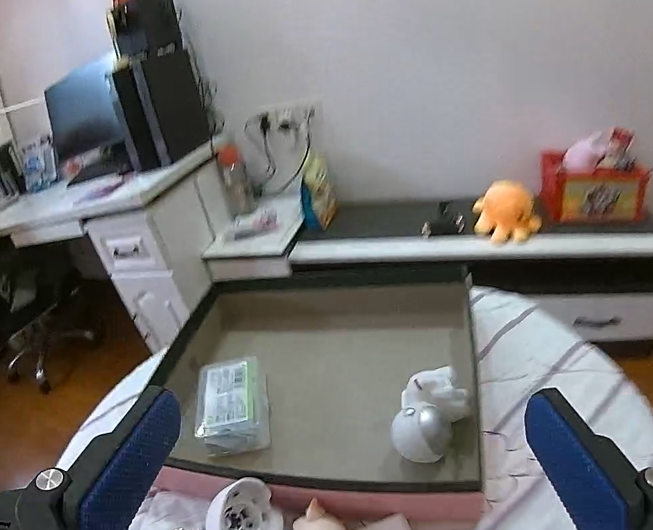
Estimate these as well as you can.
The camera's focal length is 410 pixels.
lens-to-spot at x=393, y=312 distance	17 inches
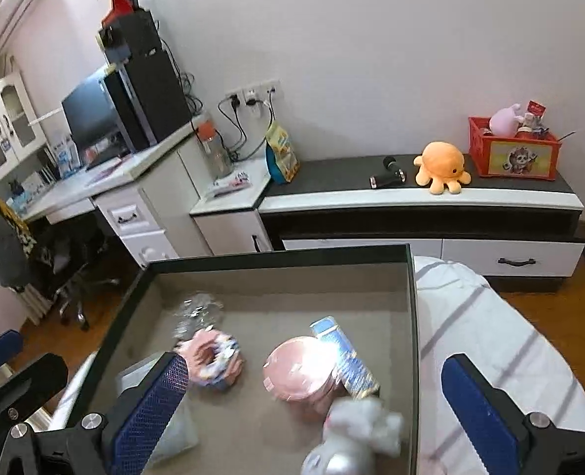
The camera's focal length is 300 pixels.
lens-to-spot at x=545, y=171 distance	31 inches
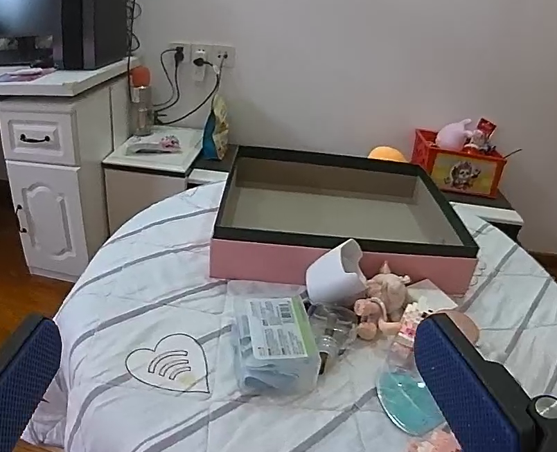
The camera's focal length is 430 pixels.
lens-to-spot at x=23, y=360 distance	3 inches
